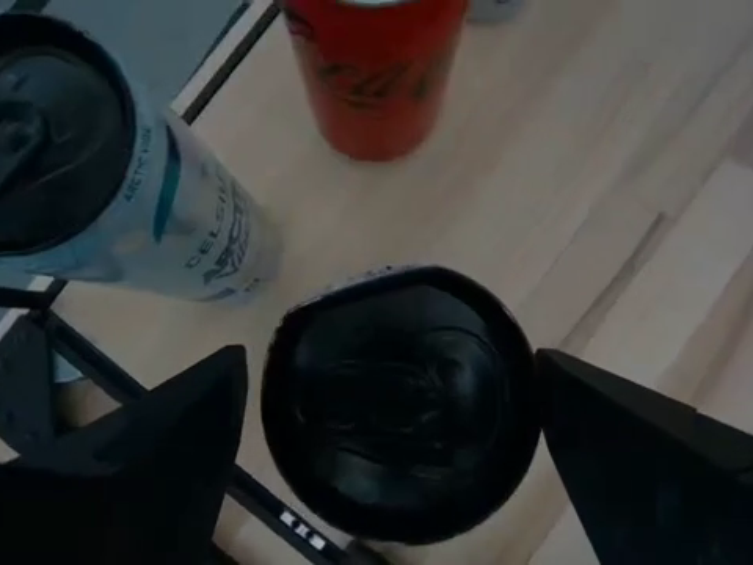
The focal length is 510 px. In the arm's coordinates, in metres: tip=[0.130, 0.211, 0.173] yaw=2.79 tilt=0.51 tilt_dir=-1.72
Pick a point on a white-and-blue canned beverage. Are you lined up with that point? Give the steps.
White-and-blue canned beverage: pixel (60, 178)
Going straight down, the gripper lands at: (405, 375)
Gap right in the picture ≈ -0.072 m
Gap up in the picture ≈ 0.043 m
Picture right, in the arm's axes = (cos(yaw), sin(yaw)) = (cos(2.79), sin(2.79)) = (-0.939, 0.344)
Picture up, in the arm's axes = (-sin(yaw), cos(yaw)) = (-0.344, -0.939)
Move = gap right × picture right + gap up × picture up = -0.072 × (-0.939, 0.344) + 0.043 × (-0.344, -0.939) = (0.053, -0.065) m
Target = tip + move = (0.130, 0.211) + (0.053, -0.065) = (0.183, 0.146) m
Distance to move = √(0.053² + (-0.065)²) = 0.084 m
Lined up (within 0.02 m)? 0.084 ≥ 0.02, so no
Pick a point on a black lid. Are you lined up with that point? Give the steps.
Black lid: pixel (14, 118)
Going straight down, the gripper lands at: (405, 375)
Gap right in the picture ≈ -0.082 m
Gap up in the picture ≈ 0.056 m
Picture right, in the arm's axes = (cos(yaw), sin(yaw)) = (cos(2.79), sin(2.79)) = (-0.939, 0.344)
Picture up, in the arm's axes = (-sin(yaw), cos(yaw)) = (-0.344, -0.939)
Move = gap right × picture right + gap up × picture up = -0.082 × (-0.939, 0.344) + 0.056 × (-0.344, -0.939) = (0.058, -0.081) m
Target = tip + move = (0.130, 0.211) + (0.058, -0.081) = (0.188, 0.130) m
Distance to move = √(0.058² + (-0.081)²) = 0.100 m
Lined up (within 0.02 m)? 0.100 ≥ 0.02, so no
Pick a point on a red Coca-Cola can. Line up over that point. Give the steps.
Red Coca-Cola can: pixel (374, 44)
Going straight down, the gripper lands at: (405, 375)
Gap right in the picture ≈ -0.008 m
Gap up in the picture ≈ 0.097 m
Picture right, in the arm's axes = (cos(yaw), sin(yaw)) = (cos(2.79), sin(2.79)) = (-0.939, 0.344)
Picture up, in the arm's axes = (-sin(yaw), cos(yaw)) = (-0.344, -0.939)
Move = gap right × picture right + gap up × picture up = -0.008 × (-0.939, 0.344) + 0.097 × (-0.344, -0.939) = (-0.026, -0.094) m
Target = tip + move = (0.130, 0.211) + (-0.026, -0.094) = (0.104, 0.117) m
Distance to move = √((-0.026)² + (-0.094)²) = 0.098 m
Lined up before the move (within 0.02 m)? 0.098 ≥ 0.02, so no
